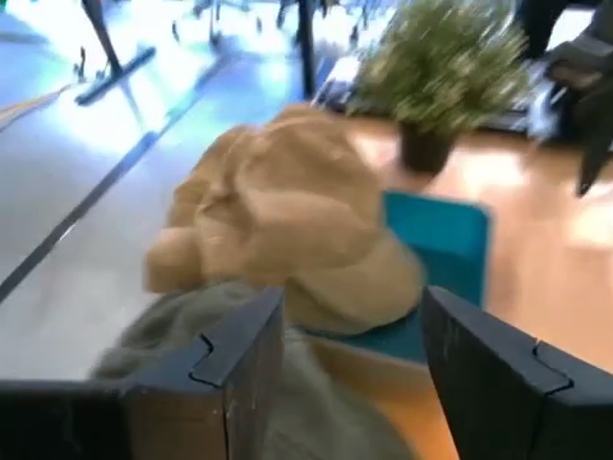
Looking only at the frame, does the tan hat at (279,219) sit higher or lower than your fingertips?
Higher.
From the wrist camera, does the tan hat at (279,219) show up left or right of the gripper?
Left.
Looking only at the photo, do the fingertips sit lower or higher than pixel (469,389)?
Higher.
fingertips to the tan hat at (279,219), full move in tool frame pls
Left by 1.3 inches, then down by 1.3 inches, then forward by 7.1 inches.
